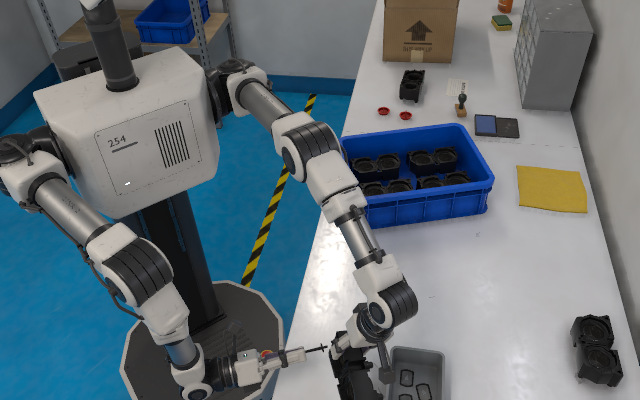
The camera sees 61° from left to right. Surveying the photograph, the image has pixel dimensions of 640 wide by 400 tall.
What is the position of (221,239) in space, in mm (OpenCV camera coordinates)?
(-468, 188, 2601)

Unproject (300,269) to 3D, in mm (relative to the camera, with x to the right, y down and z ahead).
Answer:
(-87, 310, 2442)

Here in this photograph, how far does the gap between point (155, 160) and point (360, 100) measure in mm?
1026

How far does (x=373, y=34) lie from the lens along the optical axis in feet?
8.011

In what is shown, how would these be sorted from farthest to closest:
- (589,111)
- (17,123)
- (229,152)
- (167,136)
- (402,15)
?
(17,123), (229,152), (402,15), (589,111), (167,136)

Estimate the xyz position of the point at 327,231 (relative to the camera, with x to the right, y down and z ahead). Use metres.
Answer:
(0.021, 0.089, 1.546)

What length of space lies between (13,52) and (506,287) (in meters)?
3.317

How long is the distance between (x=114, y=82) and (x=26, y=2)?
294.0 cm

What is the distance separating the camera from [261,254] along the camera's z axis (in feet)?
8.264

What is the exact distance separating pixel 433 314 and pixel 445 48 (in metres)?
1.245

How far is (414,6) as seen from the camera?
6.829 feet

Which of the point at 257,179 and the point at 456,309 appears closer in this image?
the point at 456,309

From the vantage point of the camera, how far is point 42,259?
8.387ft

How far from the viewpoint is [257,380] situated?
1122 mm

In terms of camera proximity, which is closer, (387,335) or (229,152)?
(387,335)

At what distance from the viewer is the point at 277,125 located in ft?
3.384

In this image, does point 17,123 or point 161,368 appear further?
point 17,123

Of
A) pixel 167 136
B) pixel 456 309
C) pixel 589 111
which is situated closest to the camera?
pixel 167 136

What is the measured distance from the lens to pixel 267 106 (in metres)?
1.112

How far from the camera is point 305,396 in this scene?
3.876 ft

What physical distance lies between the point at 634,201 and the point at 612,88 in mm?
405

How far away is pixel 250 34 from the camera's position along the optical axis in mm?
3341

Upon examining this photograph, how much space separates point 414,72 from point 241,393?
1.305 meters
